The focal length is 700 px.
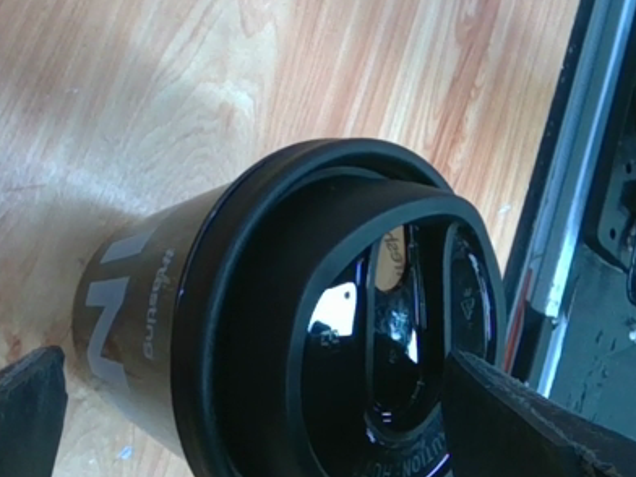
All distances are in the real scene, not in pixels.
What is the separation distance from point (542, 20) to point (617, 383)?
0.205 m

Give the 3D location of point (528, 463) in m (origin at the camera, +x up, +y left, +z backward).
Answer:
(-0.033, -0.030, -0.102)

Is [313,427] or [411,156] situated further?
[411,156]

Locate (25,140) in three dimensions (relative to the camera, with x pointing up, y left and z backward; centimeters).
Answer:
(2.9, 8.7, -20.2)

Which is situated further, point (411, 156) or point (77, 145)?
point (77, 145)

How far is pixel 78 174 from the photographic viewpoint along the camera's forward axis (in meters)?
0.213

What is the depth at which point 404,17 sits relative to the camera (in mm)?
310

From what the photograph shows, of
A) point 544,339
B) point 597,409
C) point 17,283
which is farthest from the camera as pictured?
point 597,409

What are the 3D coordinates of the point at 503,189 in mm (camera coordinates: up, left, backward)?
(24, -89, -353)

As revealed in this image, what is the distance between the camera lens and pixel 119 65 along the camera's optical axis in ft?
0.732

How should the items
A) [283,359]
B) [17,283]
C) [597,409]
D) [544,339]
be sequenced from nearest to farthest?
[283,359] < [17,283] < [544,339] < [597,409]

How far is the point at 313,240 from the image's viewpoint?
13.0cm

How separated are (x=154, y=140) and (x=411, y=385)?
12.8 cm

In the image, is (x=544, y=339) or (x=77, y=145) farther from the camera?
(x=544, y=339)

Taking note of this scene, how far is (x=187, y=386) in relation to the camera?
0.125 m

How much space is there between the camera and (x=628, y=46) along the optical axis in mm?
426

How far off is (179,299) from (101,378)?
6.8cm

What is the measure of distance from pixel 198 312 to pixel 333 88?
0.573 ft

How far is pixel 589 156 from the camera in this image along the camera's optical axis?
0.400 m

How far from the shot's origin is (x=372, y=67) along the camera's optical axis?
29.7 cm

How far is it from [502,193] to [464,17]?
3.34 inches

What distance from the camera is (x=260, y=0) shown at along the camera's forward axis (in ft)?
0.855
